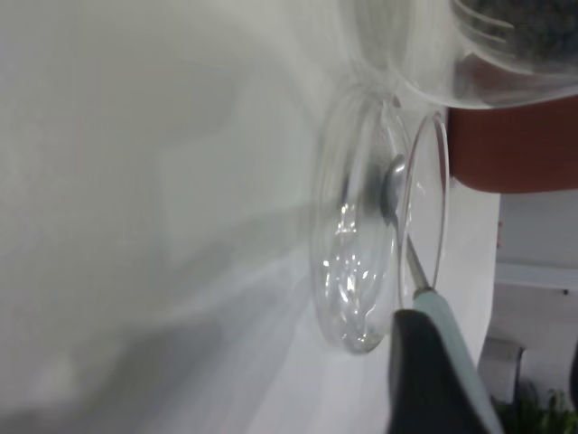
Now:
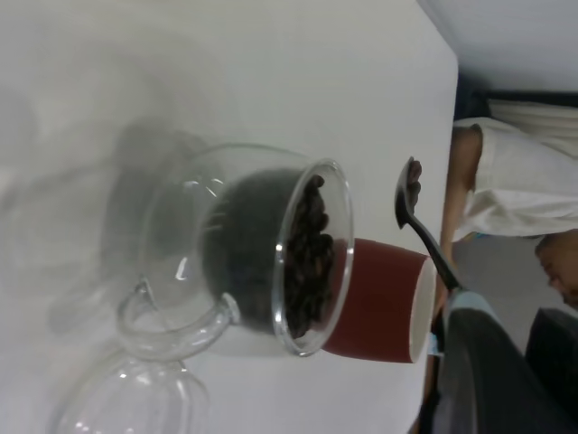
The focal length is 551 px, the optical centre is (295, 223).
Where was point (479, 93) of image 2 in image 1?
out of view
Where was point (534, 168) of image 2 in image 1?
out of view
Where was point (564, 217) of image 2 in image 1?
out of view
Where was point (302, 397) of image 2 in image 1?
[446, 245]
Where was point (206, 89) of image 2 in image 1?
out of view
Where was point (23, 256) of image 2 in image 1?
out of view
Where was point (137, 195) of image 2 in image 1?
out of view
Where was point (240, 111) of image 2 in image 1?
out of view
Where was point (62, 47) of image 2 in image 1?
out of view
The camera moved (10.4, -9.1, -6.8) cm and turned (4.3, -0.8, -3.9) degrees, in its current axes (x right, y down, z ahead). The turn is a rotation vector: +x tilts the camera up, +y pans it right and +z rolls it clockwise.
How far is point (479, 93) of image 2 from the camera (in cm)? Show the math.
In image 1: out of view, so can't triangulate
Depth ≈ 118.4 cm
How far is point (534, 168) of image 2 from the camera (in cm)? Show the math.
In image 1: out of view, so can't triangulate
Depth ≈ 112.8 cm
